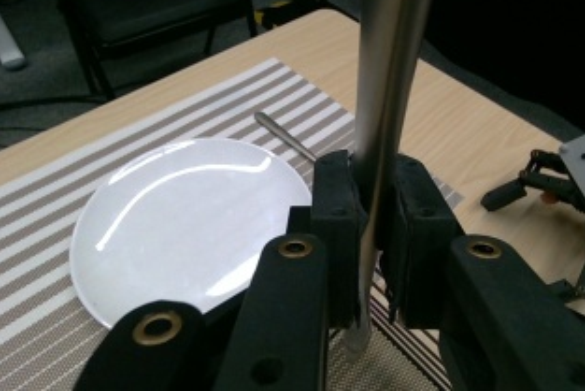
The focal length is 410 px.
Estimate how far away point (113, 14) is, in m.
0.932
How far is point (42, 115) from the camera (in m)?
1.310
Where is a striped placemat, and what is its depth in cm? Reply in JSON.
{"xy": [19, 335], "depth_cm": 29.4}
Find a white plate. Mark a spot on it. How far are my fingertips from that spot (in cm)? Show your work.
Where the fingertips would meet: at (367, 193), depth: about 11.4 cm
White plate: at (182, 217), depth: about 36.1 cm
Forward = object depth - fingertip depth = 36.1 - 11.4 = 24.7 cm
Right of the fingertips: about -14.4 cm
Down from the fingertips: about 3.8 cm
Straight-line distance = sqrt(forward^2 + right^2 + down^2) = sqrt(24.7^2 + (-14.4)^2 + 3.8^2) = 28.8 cm
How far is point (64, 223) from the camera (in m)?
0.355
